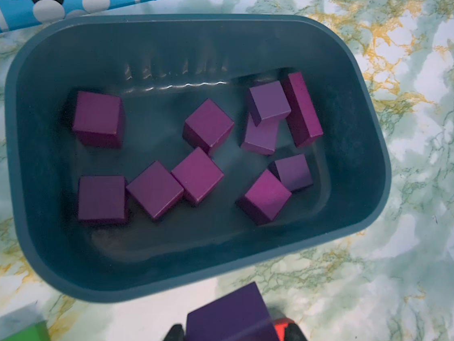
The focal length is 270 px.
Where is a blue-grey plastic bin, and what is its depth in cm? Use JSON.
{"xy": [163, 60], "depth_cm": 21.6}
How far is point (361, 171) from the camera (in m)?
0.228
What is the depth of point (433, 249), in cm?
28.1
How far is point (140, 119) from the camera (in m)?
0.232
